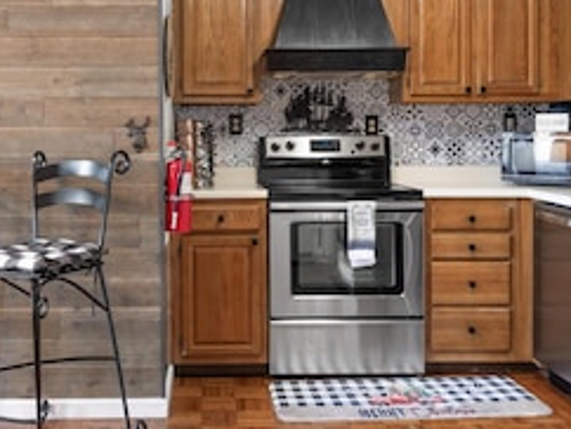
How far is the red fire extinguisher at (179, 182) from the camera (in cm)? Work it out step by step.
Edges: (176, 142), (176, 235)
Actual span ≈ 40.0 cm
Span in the image = 235 − 142 = 93 px
Focal length ≈ 720 px
Depth = focal length × actual span ÷ span in the image = 720 × 40.0 ÷ 93 = 309.7 cm
